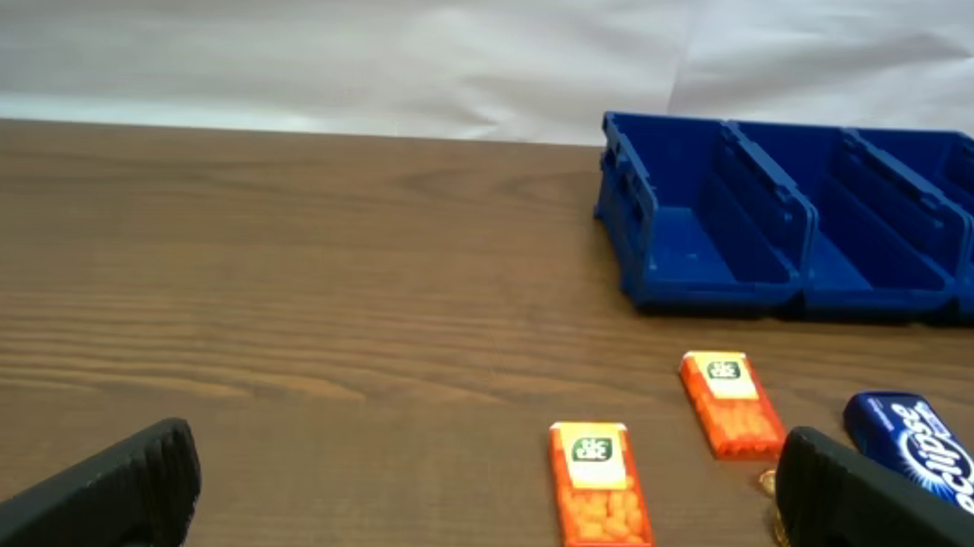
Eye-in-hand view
- distance from fingertips to the blue pack at <898, 431>, in mm?
- 287 mm.
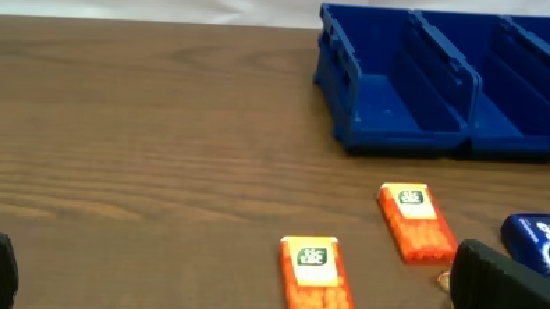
- distance from fingertips to the blue pack at <542, 242>, in mm?
- 288 mm.
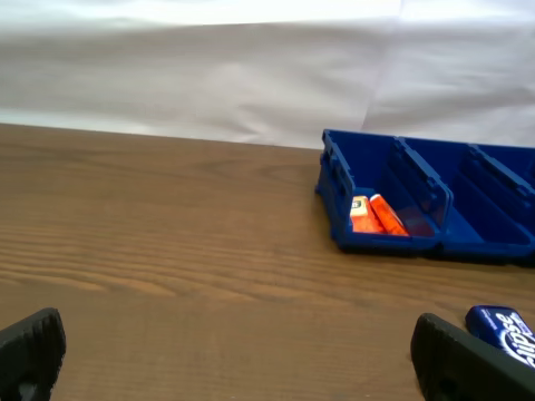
- distance from fingertips to the blue pack at <495, 322>, in mm?
- 297 mm.
